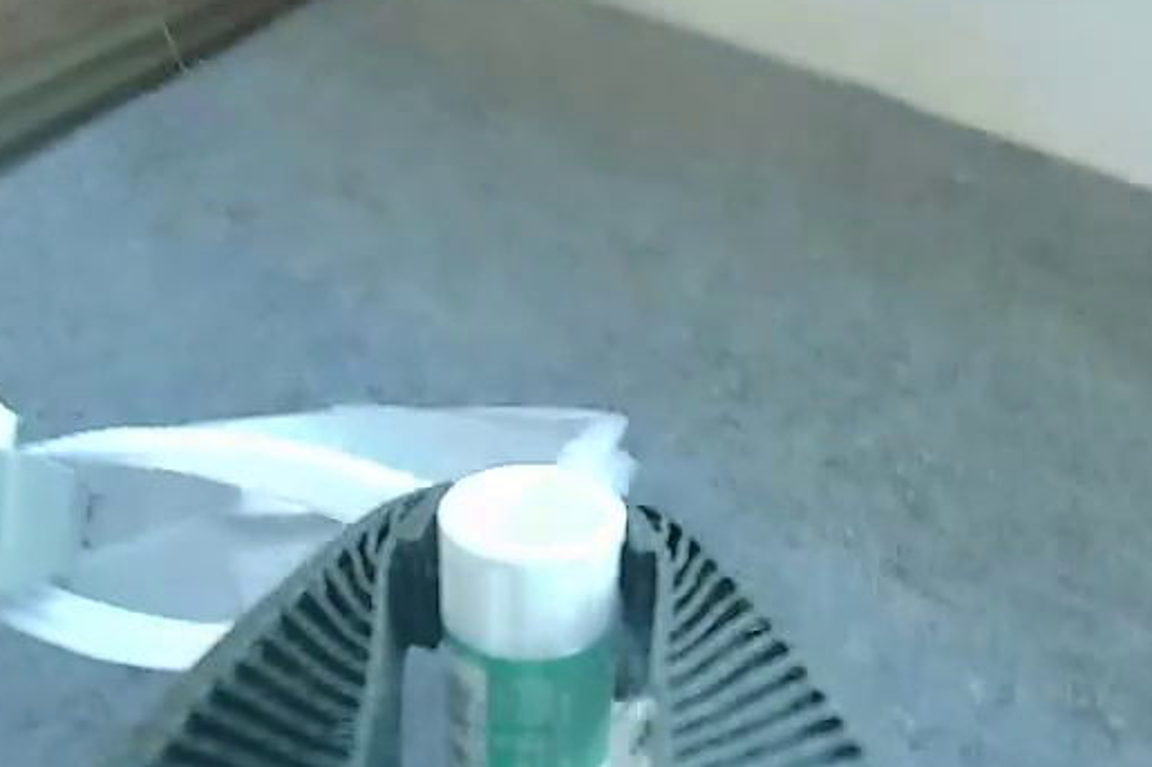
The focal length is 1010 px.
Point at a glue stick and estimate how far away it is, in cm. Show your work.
Location: (529, 533)
Endpoints: (446, 664), (614, 664)
Apparent size = 614 - 446 = 168 px
Real size ≈ 1.9 cm
Distance = focal length × real size / apparent size = 1010 × 1.9 / 168 = 11.4 cm
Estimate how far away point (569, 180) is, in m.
0.513
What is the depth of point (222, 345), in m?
0.464
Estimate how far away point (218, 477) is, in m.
0.191
